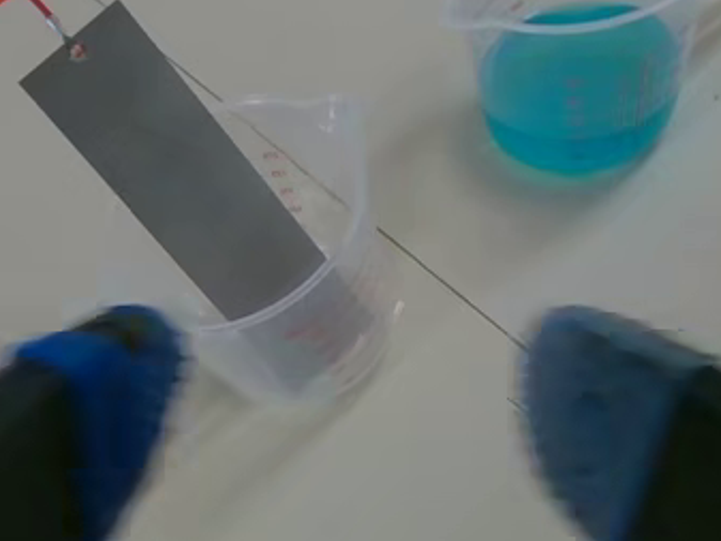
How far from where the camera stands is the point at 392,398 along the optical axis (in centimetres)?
32.6

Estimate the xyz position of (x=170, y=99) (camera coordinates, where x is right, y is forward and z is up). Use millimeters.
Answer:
(-69, 302, 62)

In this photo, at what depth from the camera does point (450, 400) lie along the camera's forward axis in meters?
0.32

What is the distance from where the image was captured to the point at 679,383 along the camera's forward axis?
0.328 feet

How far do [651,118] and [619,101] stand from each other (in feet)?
0.08

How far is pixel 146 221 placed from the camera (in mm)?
307

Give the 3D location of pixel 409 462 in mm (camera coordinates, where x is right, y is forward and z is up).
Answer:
(18, 310, -71)

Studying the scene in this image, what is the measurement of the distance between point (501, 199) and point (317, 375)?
0.11 metres

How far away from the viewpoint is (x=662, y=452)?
0.340ft

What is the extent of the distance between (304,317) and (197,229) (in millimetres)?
61

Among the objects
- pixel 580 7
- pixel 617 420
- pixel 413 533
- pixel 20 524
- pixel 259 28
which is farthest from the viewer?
pixel 259 28

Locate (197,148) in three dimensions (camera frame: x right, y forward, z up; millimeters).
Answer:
(-60, 310, 45)

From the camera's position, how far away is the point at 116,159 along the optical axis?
298mm

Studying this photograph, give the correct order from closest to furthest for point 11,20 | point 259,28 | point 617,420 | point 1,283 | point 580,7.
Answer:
point 617,420 → point 580,7 → point 1,283 → point 259,28 → point 11,20

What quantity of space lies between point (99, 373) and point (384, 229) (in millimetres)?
276

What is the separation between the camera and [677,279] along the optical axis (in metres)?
0.33

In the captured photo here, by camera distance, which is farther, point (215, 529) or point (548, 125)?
point (548, 125)

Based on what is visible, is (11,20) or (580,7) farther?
(11,20)

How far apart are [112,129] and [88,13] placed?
267 mm

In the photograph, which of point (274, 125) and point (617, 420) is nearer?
point (617, 420)

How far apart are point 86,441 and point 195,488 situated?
232 millimetres

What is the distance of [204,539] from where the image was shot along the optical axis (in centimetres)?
31.0

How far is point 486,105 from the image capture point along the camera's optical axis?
36.0 cm
